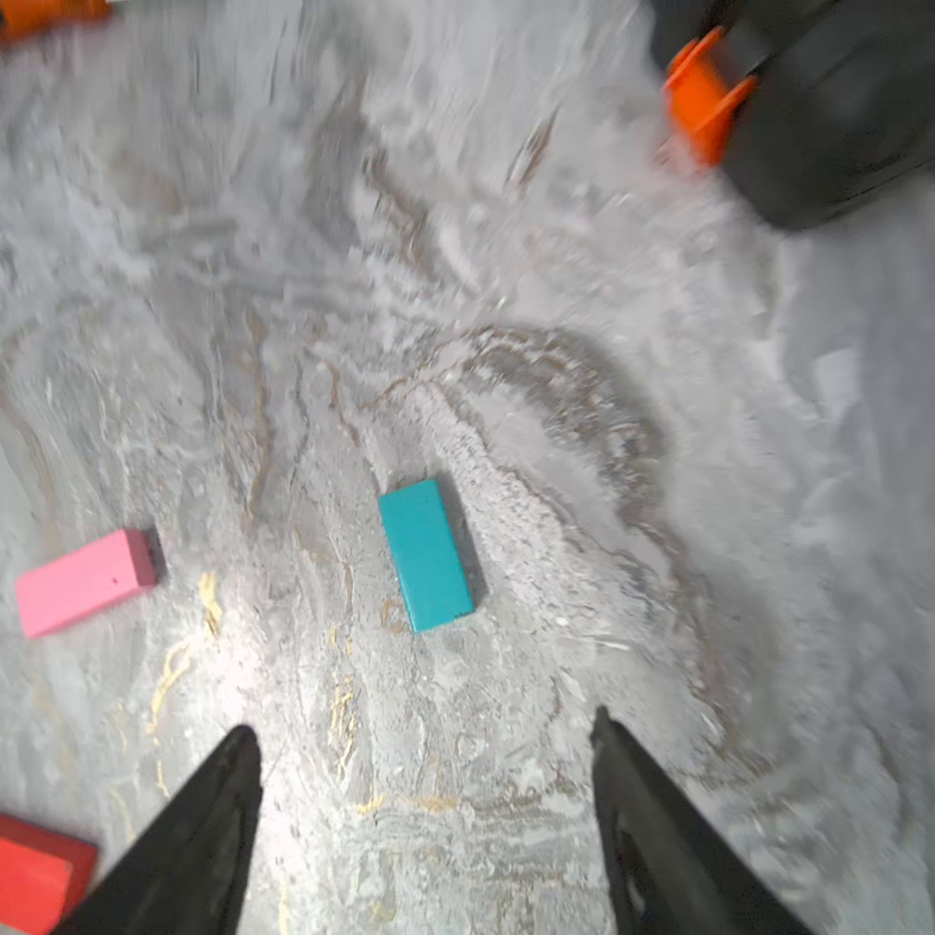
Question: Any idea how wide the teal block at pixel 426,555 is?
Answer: Around 30mm across.

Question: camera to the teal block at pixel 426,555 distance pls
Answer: I'd say 235mm.

